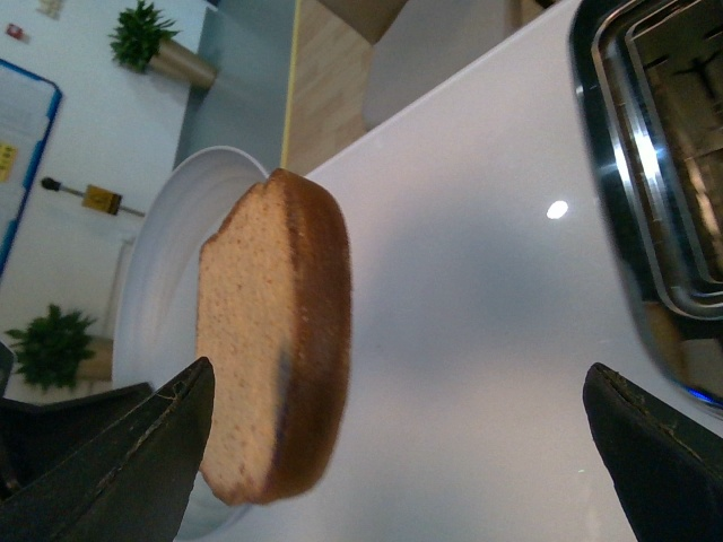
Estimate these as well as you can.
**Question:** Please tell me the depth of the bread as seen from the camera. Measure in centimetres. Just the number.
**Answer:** 15.4

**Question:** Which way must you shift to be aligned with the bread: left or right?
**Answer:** left

